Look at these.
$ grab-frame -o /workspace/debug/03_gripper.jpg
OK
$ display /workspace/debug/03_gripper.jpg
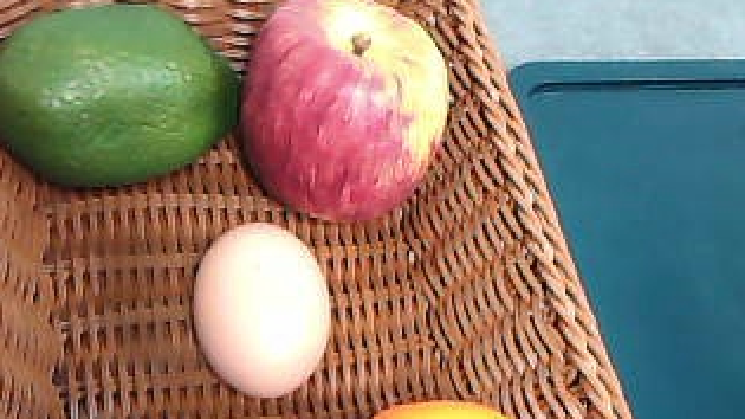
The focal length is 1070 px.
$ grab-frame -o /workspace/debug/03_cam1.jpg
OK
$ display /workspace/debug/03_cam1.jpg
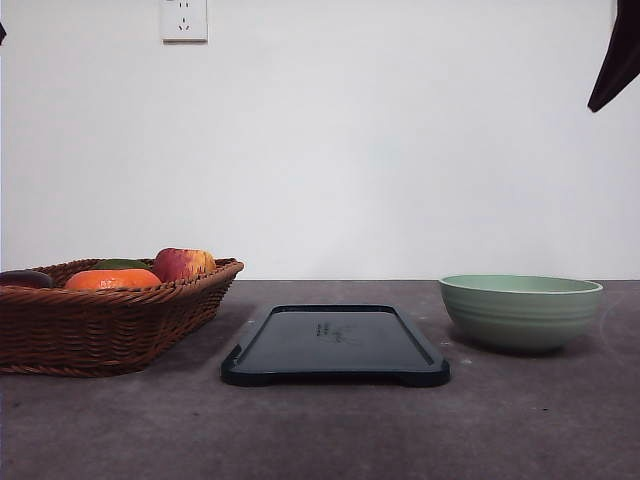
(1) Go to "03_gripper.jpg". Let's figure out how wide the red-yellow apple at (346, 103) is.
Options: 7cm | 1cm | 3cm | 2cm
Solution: 7cm
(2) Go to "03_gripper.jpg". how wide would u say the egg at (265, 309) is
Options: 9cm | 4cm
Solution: 4cm
